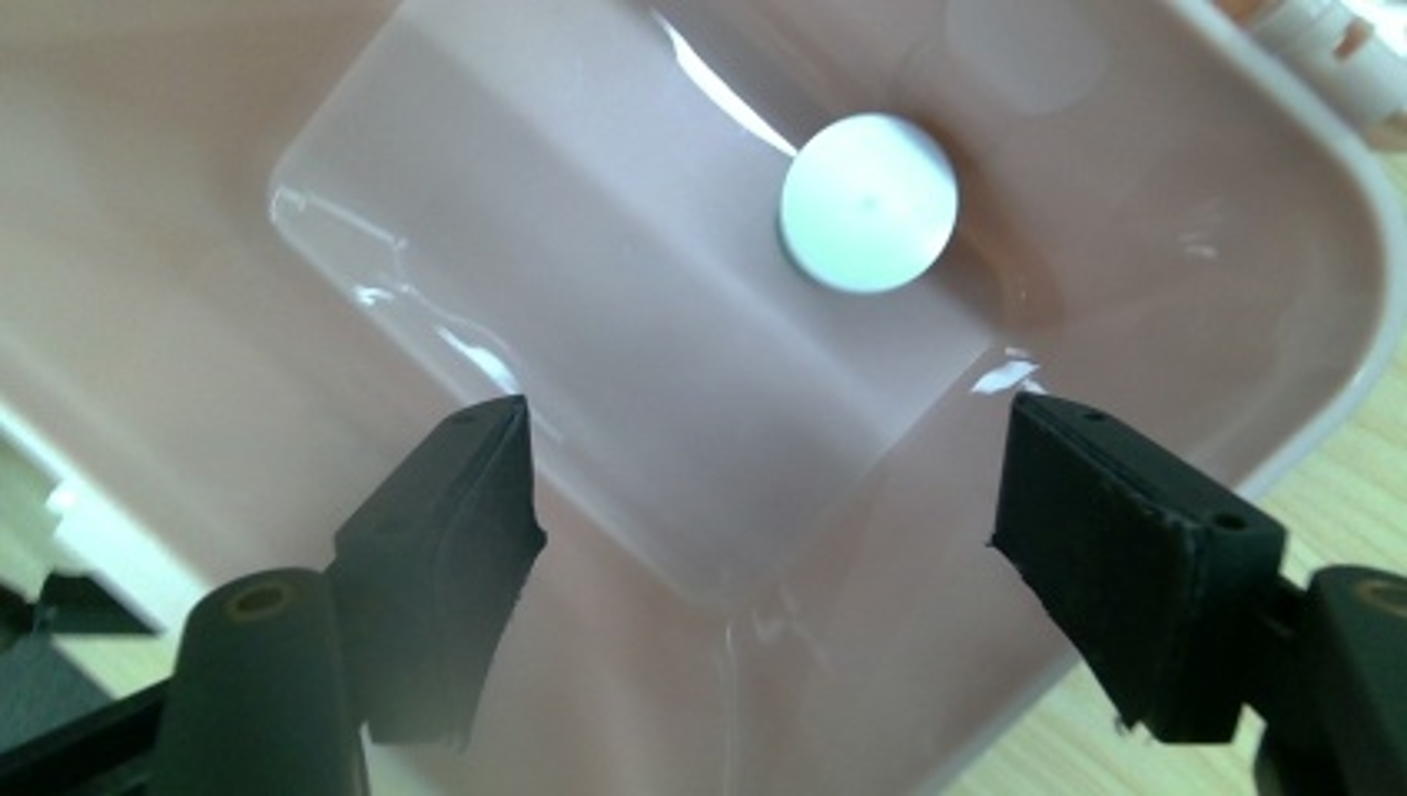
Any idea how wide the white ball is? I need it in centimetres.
4.0 cm
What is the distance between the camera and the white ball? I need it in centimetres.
16.5 cm
